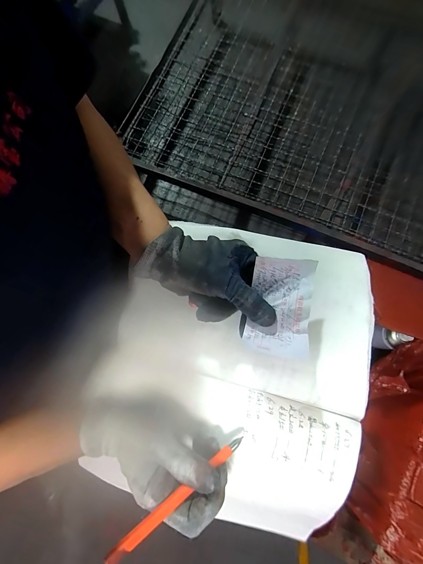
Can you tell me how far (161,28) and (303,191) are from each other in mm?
728

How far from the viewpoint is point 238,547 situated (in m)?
0.709

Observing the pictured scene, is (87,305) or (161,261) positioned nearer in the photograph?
(161,261)

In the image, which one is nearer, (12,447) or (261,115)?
(12,447)

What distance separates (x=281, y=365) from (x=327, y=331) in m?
0.063

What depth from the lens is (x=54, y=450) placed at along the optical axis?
11.08 inches

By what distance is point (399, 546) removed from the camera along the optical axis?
428 mm

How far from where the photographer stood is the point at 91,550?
2.193 feet

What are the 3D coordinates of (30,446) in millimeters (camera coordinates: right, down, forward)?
(-179, 163, 276)

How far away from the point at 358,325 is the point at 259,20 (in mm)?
990

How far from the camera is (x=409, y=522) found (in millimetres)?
437

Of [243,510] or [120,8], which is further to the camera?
[120,8]

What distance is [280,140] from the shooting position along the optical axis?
0.756 metres

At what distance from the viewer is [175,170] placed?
0.728 m

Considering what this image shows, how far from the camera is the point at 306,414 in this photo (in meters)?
0.295

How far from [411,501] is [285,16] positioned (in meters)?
1.129

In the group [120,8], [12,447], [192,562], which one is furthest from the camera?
[120,8]

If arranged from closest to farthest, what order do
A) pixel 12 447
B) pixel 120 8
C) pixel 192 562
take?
1. pixel 12 447
2. pixel 192 562
3. pixel 120 8

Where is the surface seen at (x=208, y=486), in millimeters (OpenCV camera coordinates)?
(-2, 166, 225)

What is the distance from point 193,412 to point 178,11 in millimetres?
1129

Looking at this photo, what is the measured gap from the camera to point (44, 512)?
2.217ft

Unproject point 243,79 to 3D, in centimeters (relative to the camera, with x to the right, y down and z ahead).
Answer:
(9.6, -61.1, 83.6)

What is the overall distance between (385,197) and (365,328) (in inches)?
22.30
